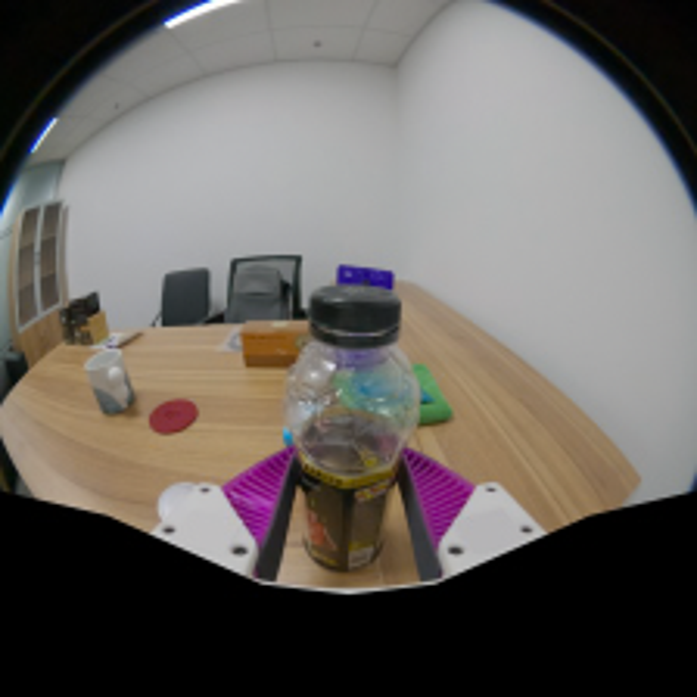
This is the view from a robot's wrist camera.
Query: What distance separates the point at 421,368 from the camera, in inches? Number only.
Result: 19.1
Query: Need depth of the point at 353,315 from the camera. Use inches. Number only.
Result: 3.8
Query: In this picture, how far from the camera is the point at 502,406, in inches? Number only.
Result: 16.6
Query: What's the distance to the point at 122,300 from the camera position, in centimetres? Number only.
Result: 160.6
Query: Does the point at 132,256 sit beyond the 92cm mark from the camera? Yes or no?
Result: Yes
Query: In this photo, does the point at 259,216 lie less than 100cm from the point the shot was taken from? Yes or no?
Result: No
